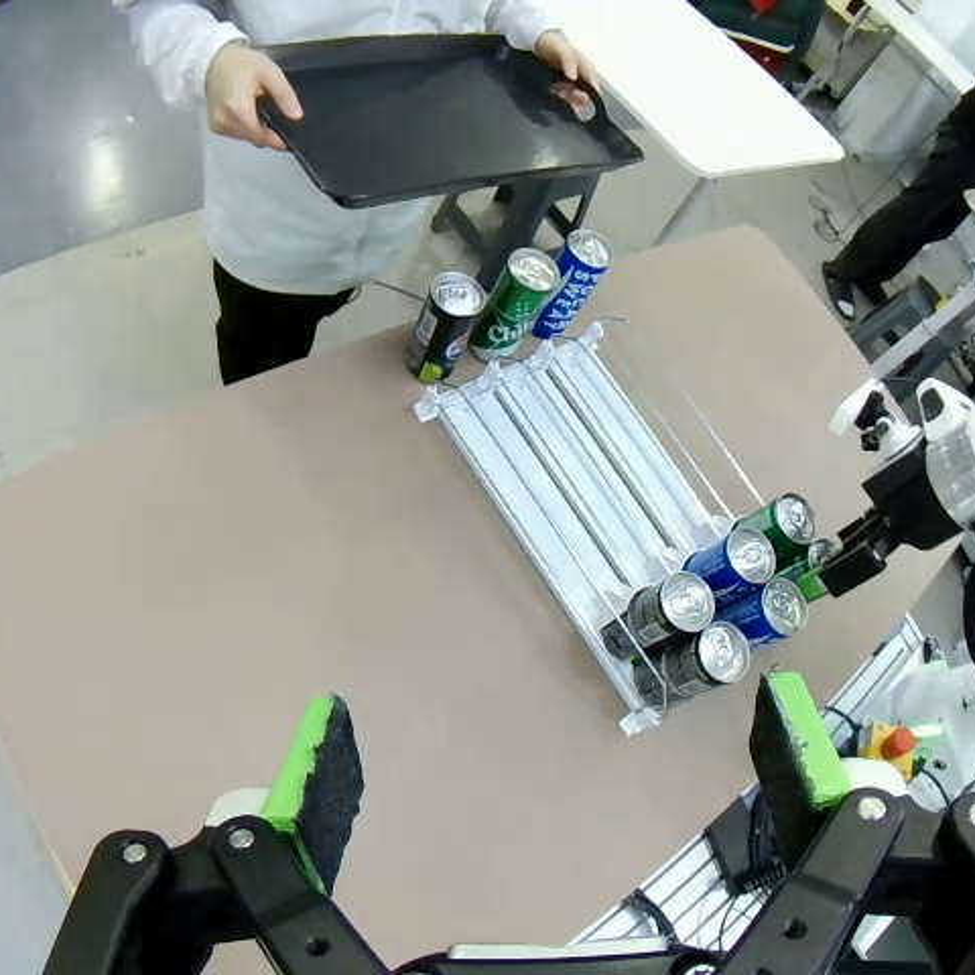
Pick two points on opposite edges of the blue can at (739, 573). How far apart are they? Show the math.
Physical span ≈ 5.2 cm
Endpoints: (719, 542), (751, 592)
Span in the image = √((751 - 719)² + (592 - 542)²) = 59 px
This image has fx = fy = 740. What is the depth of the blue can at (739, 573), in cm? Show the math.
Depth = focal length · physical span / span in the image = 740 · 5.2 / 59 = 65.2 cm
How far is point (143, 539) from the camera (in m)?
0.58
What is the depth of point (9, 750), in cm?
47.3
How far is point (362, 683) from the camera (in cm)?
59.8
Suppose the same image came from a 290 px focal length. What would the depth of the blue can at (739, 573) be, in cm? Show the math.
Depth = focal length · physical span / span in the image = 290 · 5.2 / 59 = 25.6 cm
